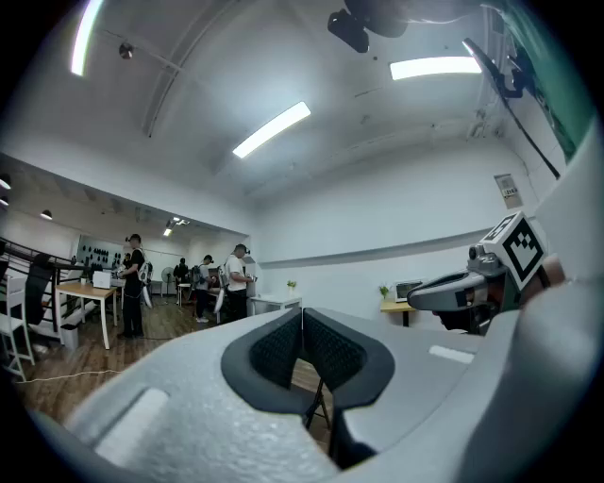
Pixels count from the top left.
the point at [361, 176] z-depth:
7.7 ft
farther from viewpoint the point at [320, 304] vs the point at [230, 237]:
The point at [230, 237]
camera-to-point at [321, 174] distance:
9.4 ft
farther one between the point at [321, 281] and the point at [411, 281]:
The point at [321, 281]
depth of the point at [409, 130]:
5.2 ft
